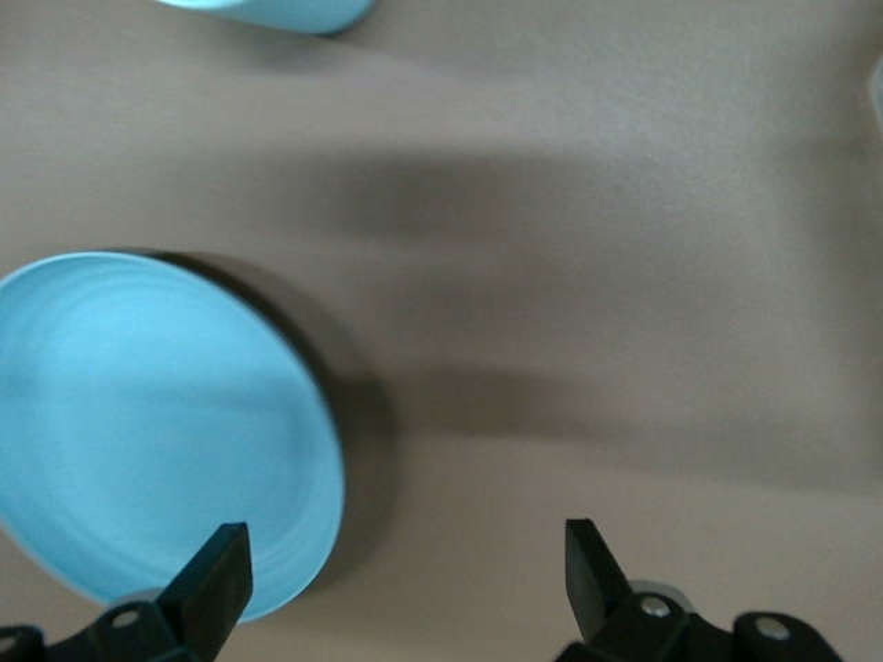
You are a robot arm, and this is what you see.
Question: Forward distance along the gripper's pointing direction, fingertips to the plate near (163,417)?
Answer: 11.2 cm

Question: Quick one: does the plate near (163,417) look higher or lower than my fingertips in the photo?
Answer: Higher

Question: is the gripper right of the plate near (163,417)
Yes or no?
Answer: Yes

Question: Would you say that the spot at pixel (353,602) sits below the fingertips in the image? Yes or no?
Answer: Yes

